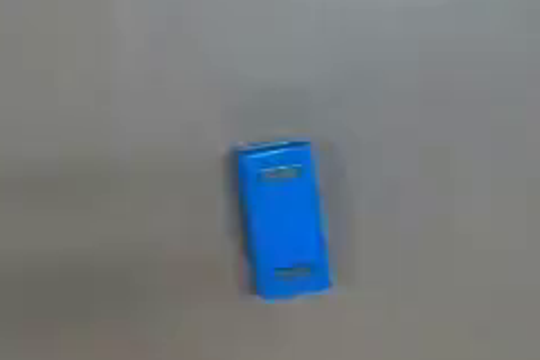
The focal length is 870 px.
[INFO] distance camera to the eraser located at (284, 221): 61.9 cm
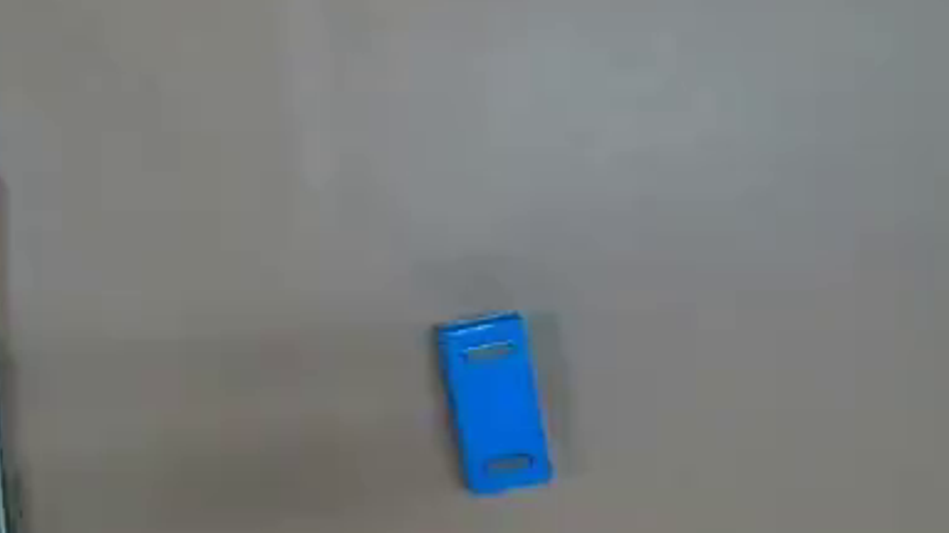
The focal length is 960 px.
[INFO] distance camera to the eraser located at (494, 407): 59.9 cm
